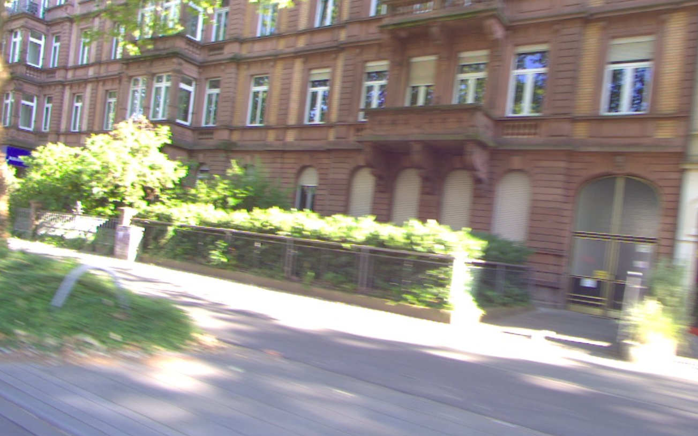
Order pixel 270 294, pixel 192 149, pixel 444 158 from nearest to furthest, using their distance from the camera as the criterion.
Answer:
pixel 270 294 < pixel 444 158 < pixel 192 149

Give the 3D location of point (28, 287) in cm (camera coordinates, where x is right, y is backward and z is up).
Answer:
(-361, -642, -77)

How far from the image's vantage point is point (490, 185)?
1624cm

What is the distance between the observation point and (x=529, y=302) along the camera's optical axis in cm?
1395

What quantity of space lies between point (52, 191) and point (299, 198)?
9.09 m

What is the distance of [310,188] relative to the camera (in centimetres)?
2160

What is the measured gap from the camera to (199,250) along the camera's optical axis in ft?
51.2

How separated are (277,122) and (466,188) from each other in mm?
9275

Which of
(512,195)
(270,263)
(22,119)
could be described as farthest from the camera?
(22,119)

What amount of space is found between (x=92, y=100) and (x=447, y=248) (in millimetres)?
27250

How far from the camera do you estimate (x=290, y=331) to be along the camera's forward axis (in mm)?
8062

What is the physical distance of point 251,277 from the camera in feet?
45.1

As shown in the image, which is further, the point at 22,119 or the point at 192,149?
the point at 22,119

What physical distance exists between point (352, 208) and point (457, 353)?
12529 millimetres

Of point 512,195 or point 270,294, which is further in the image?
point 512,195

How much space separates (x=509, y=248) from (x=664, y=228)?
418cm

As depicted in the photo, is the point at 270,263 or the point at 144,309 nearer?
the point at 144,309

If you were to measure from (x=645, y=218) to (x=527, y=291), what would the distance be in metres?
3.96

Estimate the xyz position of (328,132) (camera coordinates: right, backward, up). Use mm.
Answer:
(-742, -20914, 3177)

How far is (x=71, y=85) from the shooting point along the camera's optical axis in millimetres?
33601

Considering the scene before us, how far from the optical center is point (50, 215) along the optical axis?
67.9 ft

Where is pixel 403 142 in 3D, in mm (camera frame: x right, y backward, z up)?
(1759, -16830, 2301)

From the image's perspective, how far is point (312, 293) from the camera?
40.9 feet
